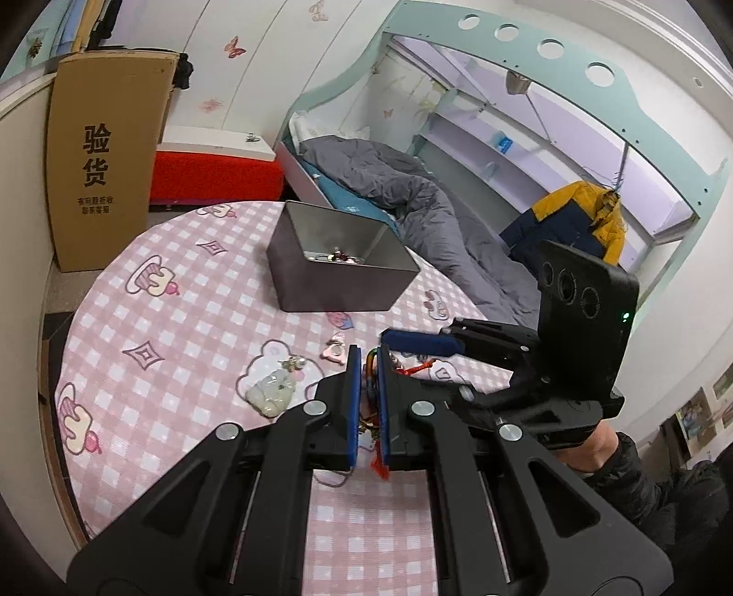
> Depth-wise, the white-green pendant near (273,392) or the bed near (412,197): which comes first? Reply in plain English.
Between the white-green pendant near (273,392) and the bed near (412,197), the lens is nearest to the white-green pendant.
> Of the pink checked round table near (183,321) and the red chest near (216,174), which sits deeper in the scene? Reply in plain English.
Of the pink checked round table near (183,321) and the red chest near (216,174), the one sitting further away is the red chest.
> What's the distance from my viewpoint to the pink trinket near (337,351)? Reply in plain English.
From the viewpoint of this photo, the pink trinket near (337,351) is 0.26 m away.
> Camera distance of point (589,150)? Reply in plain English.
Along the camera's viewing axis, point (589,150) is 1.28 m out.
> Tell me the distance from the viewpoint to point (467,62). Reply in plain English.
The distance between the lens and point (467,62) is 1.70 m.
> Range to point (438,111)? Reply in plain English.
Seen from the camera, point (438,111) lies at a depth of 1.98 m.
